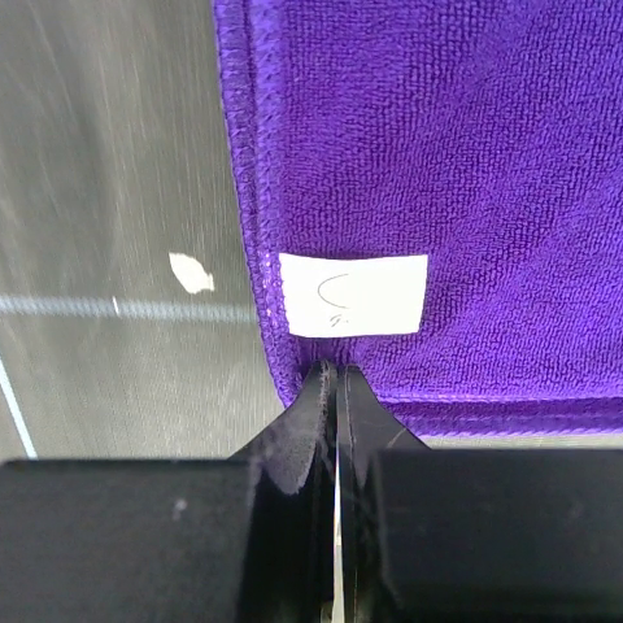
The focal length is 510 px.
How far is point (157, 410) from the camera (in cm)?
16.1
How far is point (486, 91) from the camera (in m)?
0.108
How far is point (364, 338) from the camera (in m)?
0.140
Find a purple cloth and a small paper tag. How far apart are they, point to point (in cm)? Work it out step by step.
Purple cloth: at (563, 148), depth ≈ 11.5 cm
Small paper tag: at (334, 297), depth ≈ 13.3 cm
Gap in the image plane ≈ 6.2 cm
Depth gap = 13.3 - 11.5 = 1.8 cm
Total distance = √(gap in the image plane² + depth gap²) = √(6.2² + 1.8²) = 6.5 cm
